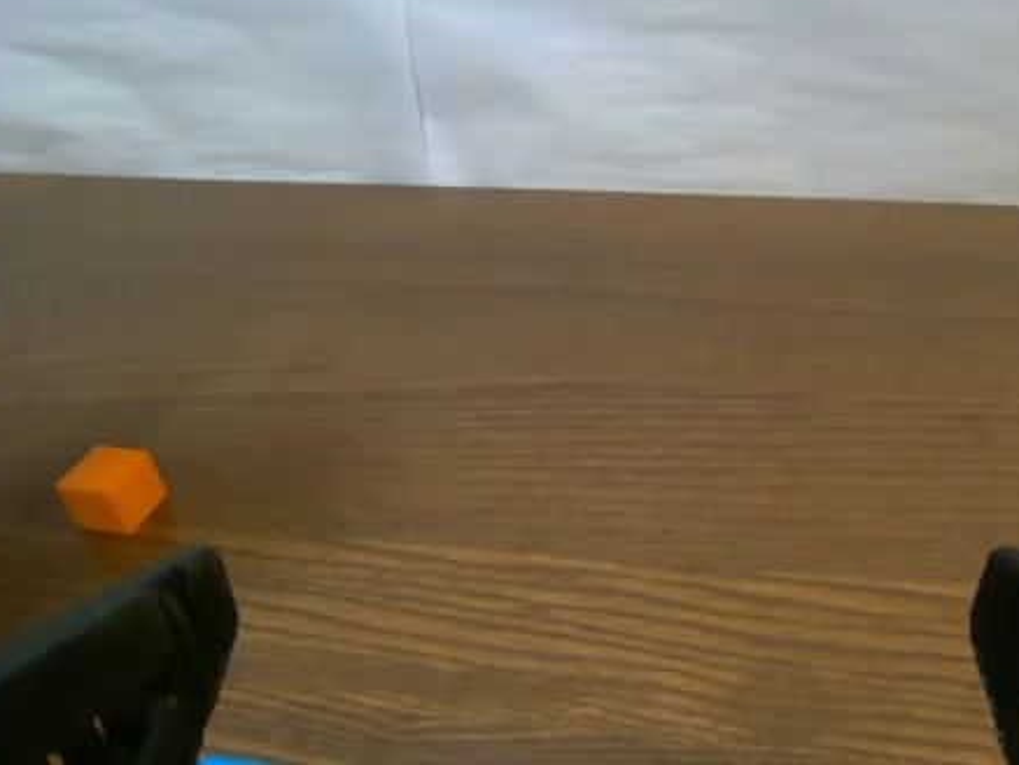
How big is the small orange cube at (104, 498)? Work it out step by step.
Actual size ~ 4.2 cm
Edge pixels: (76, 524), (150, 457)
Size in pixels = sqrt((150 - 76)**2 + (524 - 457)**2) = 100 px
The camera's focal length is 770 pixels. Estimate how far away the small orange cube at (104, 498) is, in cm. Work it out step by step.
Distance from the camera = focal length * actual size / size in pixels = 770 * 4.2 / 100 = 32.3 cm
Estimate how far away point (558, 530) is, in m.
0.334
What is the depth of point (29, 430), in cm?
39.4
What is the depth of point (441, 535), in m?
0.332
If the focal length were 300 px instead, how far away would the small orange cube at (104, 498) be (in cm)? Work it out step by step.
Distance from the camera = focal length * actual size / size in pixels = 300 * 4.2 / 100 = 12.6 cm
